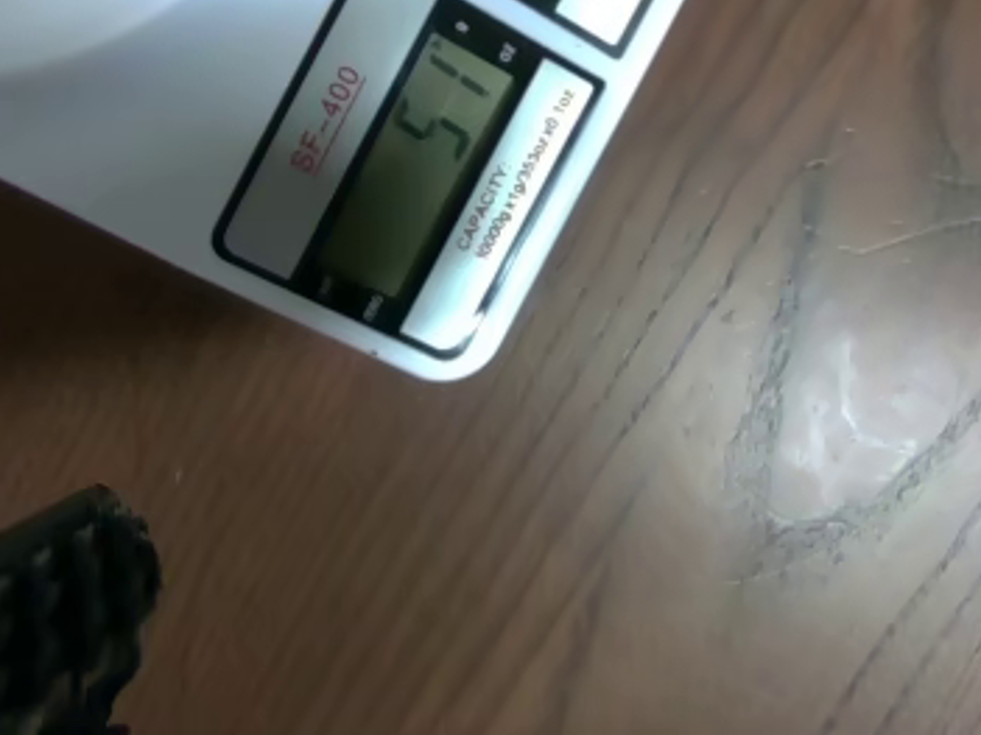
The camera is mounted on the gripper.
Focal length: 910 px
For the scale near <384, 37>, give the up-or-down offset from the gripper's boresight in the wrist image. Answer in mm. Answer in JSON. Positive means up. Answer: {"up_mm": 28}
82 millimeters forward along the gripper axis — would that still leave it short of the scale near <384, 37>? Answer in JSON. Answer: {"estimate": true}
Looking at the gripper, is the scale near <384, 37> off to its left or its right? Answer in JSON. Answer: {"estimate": "left"}
